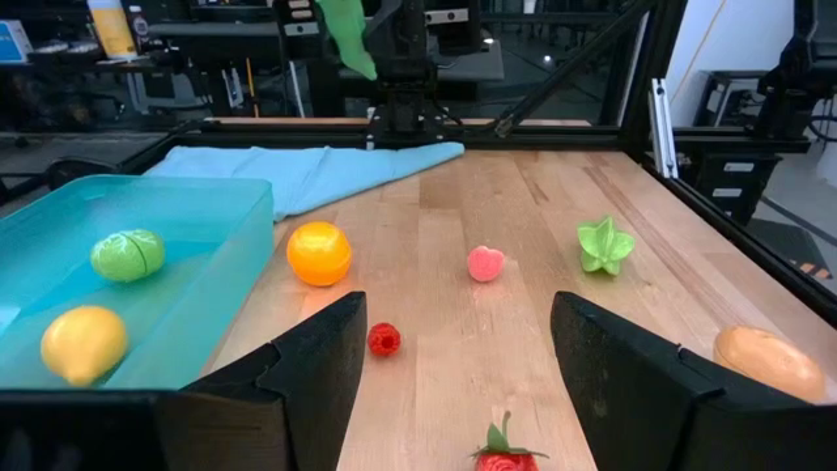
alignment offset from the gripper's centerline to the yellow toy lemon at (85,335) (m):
left: 0.218 / down: 0.088
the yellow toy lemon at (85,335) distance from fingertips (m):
0.266
